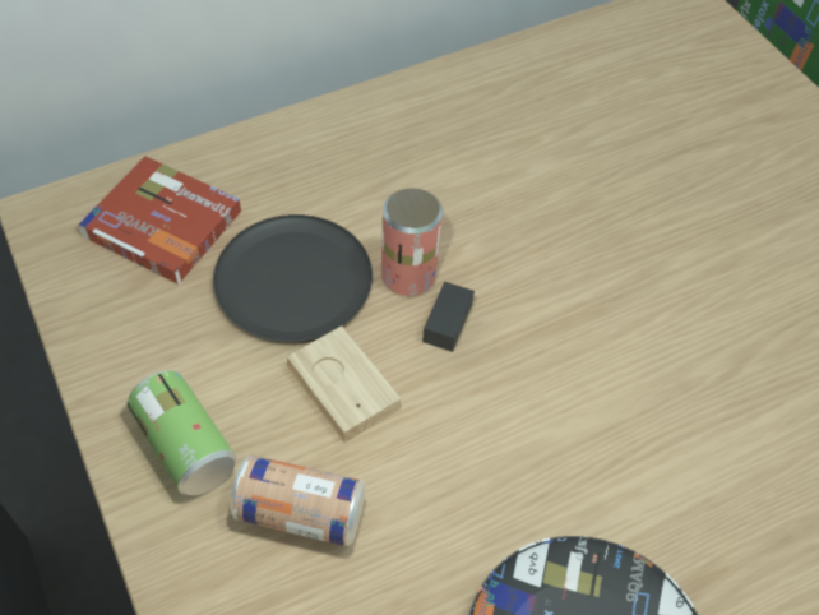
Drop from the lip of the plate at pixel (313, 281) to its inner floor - 0.010 m
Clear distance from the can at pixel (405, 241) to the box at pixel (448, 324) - 0.016 m
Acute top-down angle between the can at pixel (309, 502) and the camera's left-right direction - 13 deg
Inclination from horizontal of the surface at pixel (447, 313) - 0 deg
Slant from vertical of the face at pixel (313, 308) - 90 deg
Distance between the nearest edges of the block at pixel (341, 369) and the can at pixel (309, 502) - 0.055 m
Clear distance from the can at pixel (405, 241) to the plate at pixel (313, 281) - 0.010 m
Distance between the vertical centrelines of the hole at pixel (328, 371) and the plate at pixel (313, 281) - 0.147 m
